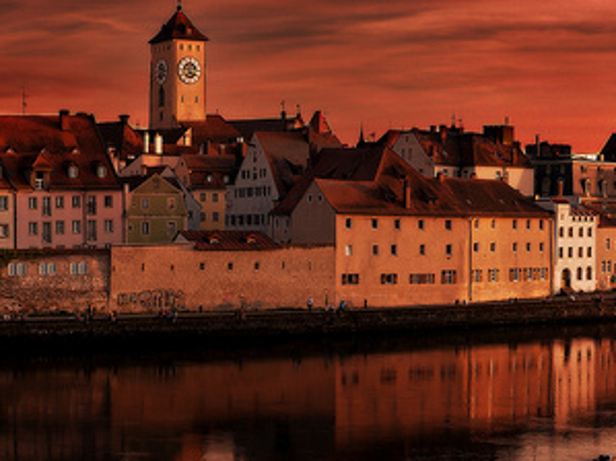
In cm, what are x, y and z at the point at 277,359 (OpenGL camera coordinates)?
(-122, -466, -6303)

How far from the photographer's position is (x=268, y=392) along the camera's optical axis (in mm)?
53320

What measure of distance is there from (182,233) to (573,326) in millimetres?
17721

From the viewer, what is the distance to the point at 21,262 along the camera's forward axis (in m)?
68.3

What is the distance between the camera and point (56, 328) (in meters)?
64.7

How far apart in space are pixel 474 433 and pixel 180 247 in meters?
29.3

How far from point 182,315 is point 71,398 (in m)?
20.1

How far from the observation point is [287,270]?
7514cm

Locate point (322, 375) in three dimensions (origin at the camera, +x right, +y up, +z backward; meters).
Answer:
(0.36, -4.83, -58.29)

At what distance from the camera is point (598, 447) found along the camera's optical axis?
140 feet

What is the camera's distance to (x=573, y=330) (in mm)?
77574

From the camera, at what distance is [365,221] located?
3079 inches

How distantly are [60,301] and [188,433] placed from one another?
25.3 m

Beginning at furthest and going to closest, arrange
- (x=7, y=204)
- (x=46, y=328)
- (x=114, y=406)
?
(x=7, y=204) → (x=46, y=328) → (x=114, y=406)

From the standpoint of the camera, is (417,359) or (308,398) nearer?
(308,398)

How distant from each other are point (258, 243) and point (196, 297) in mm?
4242

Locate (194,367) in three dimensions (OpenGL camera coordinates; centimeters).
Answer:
(-397, -474, -5958)

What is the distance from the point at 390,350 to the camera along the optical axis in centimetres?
6685

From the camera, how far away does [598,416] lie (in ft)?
161

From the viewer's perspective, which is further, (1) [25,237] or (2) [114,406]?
(1) [25,237]

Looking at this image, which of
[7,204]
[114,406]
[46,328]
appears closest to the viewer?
[114,406]

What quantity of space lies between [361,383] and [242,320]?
46.7ft

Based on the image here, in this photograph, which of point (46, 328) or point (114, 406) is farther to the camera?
point (46, 328)
